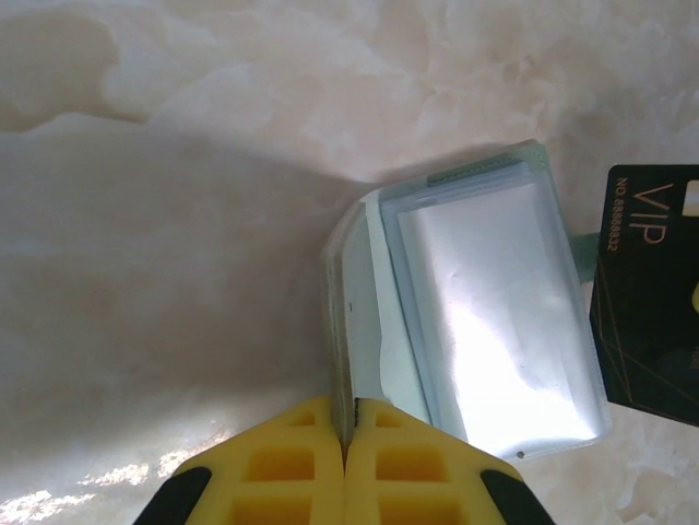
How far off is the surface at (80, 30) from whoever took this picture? 0.103 metres
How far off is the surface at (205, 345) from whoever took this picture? 0.121 metres
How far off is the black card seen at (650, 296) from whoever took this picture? 0.143 metres
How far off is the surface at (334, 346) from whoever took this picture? 0.087 metres
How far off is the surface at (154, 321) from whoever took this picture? 0.115 metres
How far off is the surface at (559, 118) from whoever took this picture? 0.176 metres
